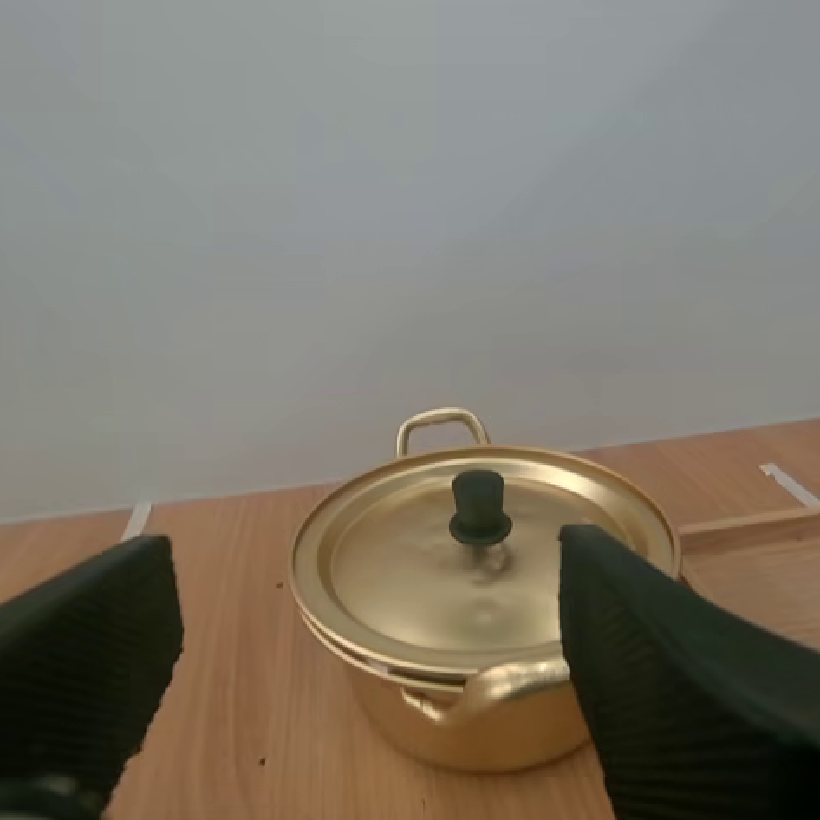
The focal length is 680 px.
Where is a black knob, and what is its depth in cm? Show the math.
Pixel: (479, 507)
Edges: (480, 470), (480, 546)
Span in pixels = 546 - 470 = 76 px
True span ≈ 3.3 cm
Distance from the camera = focal length × true span / span in pixels = 680 × 3.3 / 76 = 29.5 cm
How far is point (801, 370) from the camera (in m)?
0.53
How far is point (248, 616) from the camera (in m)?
0.38
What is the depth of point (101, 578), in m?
0.10
